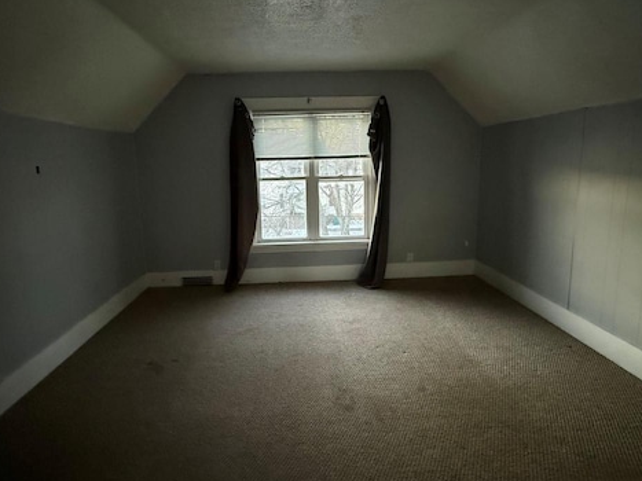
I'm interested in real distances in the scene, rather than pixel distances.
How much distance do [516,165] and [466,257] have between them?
122cm

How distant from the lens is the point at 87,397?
2.13 meters

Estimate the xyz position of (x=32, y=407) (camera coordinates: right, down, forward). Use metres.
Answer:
(-1.66, 0.95, 2.05)

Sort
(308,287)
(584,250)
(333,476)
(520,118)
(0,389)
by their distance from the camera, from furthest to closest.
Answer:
(308,287), (520,118), (584,250), (0,389), (333,476)

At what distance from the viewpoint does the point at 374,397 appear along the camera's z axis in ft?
7.03

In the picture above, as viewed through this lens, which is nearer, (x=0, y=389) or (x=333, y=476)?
(x=333, y=476)

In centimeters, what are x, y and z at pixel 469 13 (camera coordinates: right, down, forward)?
(92, -142, 211)

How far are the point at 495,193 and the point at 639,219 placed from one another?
1467 millimetres

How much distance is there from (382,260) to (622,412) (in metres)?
2.18

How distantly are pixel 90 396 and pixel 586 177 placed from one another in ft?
11.8

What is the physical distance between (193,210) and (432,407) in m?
2.86

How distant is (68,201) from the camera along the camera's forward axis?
2.54 m

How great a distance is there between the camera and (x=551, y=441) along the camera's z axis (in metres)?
1.81

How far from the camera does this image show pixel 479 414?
2003 mm

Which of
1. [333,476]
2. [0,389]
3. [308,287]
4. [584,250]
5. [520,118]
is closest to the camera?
[333,476]

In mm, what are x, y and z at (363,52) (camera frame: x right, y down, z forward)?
(362, -1621, 2918)

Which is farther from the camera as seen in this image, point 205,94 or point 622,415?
point 205,94

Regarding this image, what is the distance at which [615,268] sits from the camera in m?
2.44

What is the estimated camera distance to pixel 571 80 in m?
2.32

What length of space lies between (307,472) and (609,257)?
236 cm

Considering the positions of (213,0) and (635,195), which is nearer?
(213,0)

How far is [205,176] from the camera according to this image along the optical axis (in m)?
3.65

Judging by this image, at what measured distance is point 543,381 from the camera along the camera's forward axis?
227 cm
